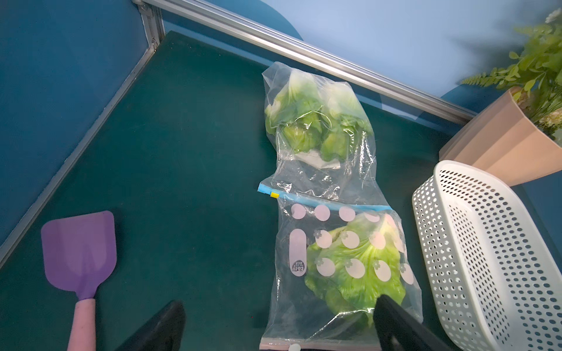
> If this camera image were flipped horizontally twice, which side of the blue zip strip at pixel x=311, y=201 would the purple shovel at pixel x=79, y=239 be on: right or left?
left
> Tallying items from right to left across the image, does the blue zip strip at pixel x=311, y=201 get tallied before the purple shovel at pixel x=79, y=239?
yes
